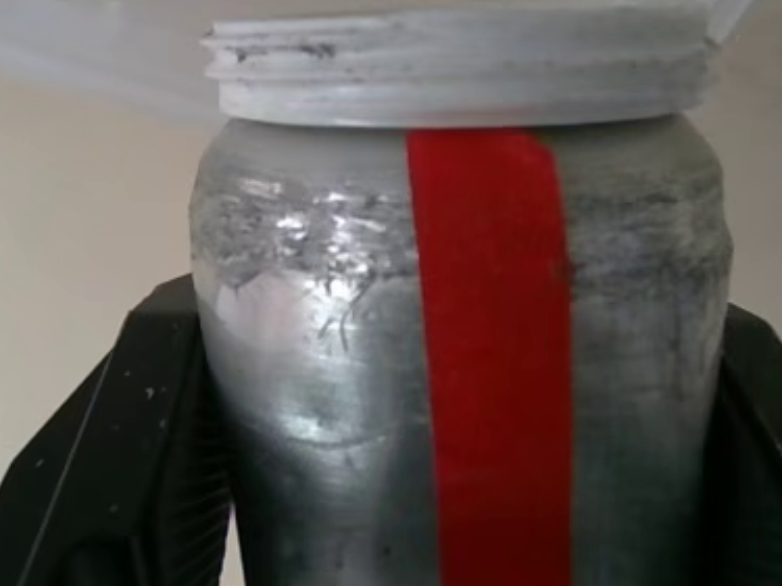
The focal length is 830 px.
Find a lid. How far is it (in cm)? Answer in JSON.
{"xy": [413, 67], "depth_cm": 5.9}
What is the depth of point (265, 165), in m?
0.065
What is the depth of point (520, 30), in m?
0.058
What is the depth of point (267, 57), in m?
0.063
